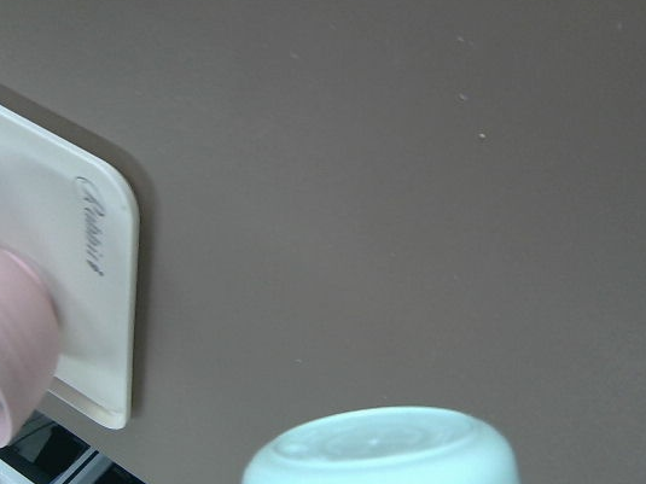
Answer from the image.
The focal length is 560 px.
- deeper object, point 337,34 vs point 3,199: point 3,199
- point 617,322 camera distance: 27.9cm
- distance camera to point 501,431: 34.8cm
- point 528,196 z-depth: 27.0cm
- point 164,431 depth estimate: 54.3cm
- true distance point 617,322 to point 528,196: 8.1cm
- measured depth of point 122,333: 48.0cm
